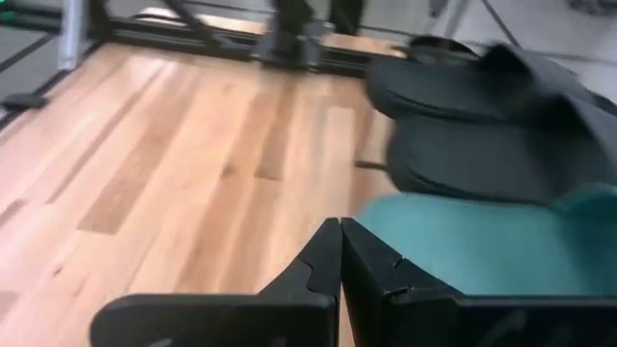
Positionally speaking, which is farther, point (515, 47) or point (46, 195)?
point (46, 195)

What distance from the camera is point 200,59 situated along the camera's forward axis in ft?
2.02

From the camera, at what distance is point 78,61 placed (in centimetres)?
56.2

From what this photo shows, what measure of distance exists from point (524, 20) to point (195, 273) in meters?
3.94

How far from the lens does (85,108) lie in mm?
488

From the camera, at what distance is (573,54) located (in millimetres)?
2695

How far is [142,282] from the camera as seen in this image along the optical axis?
32.1 cm

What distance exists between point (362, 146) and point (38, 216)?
42.7 centimetres

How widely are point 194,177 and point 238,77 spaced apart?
24.8 centimetres

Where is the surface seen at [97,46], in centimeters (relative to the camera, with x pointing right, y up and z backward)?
(-41.1, 24.6, -60.8)

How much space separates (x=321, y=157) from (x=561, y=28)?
3.85 metres

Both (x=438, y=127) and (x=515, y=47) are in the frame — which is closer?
(x=438, y=127)

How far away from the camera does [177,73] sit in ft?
1.89

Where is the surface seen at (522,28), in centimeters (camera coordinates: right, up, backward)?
(203.8, 138.1, -297.3)

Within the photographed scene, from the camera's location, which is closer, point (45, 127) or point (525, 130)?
point (525, 130)

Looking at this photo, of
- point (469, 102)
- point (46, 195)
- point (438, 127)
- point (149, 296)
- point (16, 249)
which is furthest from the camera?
point (46, 195)

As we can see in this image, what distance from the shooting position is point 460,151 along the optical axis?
0.776 feet

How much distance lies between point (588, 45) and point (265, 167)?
373.3 cm

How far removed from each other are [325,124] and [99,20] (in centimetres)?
47.3

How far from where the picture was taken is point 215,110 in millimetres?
517

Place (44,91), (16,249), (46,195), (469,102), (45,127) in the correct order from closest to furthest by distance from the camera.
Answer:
(469,102) < (16,249) < (46,195) < (45,127) < (44,91)

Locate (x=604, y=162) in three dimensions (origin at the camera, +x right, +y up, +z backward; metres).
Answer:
(0.191, 0.007, -0.201)

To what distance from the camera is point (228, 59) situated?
62.6cm
